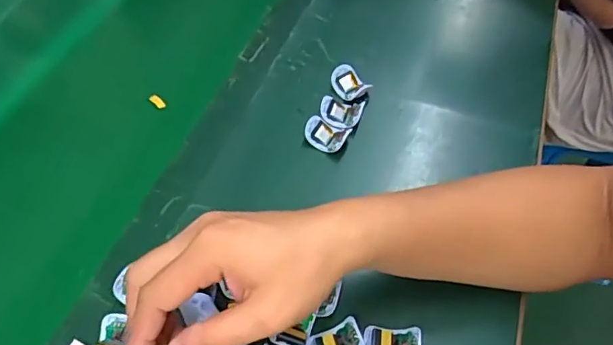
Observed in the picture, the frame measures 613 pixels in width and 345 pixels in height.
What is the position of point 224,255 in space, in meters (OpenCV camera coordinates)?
(-0.045, 0.046, 0.292)

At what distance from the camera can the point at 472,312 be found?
15.37 inches

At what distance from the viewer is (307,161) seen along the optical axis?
19.69 inches

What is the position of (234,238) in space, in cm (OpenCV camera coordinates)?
(-4.0, 3.8, 29.7)

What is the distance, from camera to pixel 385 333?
0.382 metres

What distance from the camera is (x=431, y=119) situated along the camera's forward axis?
51.7 centimetres

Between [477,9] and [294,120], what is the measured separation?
0.310 meters

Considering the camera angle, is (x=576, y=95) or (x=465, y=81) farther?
(x=576, y=95)

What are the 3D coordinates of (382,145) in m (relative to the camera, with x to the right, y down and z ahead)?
(0.077, -0.027, 0.509)

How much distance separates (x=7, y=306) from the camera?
46.5cm

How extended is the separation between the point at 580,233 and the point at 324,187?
0.747ft

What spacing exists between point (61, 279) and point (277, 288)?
0.921ft

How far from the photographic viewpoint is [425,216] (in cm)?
34.6

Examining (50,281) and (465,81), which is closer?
(50,281)

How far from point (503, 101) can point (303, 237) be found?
35.4 centimetres

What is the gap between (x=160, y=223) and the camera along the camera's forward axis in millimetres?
449

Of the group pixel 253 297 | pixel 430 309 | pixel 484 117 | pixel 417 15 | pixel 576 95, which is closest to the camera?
pixel 253 297

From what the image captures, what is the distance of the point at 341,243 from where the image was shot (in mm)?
313

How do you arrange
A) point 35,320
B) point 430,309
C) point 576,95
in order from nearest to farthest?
point 430,309
point 35,320
point 576,95

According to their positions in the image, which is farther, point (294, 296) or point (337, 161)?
point (337, 161)

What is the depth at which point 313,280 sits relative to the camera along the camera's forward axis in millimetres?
299

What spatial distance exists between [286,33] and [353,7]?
3.77 inches

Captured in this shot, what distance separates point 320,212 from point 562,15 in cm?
66.3
